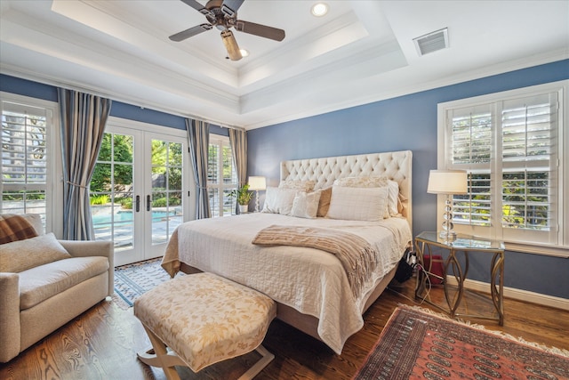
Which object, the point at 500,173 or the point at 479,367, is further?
the point at 500,173

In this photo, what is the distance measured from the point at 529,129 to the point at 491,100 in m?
0.48

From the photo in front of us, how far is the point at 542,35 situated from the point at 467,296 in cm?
262

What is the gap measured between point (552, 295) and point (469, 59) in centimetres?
255

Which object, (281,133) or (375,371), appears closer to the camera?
(375,371)

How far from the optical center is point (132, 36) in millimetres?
2527

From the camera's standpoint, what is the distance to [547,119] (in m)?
2.36

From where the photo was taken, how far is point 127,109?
138 inches

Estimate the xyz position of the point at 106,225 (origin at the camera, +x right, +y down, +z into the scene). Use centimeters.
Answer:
(-257, 51, 335)

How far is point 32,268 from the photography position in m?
2.06

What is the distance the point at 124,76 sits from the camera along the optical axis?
278 centimetres

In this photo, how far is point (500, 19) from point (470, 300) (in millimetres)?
2630

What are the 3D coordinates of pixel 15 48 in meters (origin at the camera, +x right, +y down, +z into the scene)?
(-2.55, -1.34, 2.21)

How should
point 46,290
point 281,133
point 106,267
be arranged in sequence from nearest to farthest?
point 46,290 < point 106,267 < point 281,133

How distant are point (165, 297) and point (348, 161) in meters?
2.95

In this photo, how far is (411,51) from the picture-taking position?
2324 millimetres

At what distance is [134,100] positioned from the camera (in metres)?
3.48

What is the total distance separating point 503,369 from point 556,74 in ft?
9.14

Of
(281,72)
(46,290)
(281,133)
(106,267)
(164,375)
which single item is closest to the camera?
(164,375)

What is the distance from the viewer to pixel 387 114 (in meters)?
3.32

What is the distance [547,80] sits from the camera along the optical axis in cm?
237

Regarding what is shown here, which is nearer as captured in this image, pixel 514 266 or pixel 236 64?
pixel 514 266

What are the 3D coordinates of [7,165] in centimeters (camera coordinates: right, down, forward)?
(-306, -27, 257)
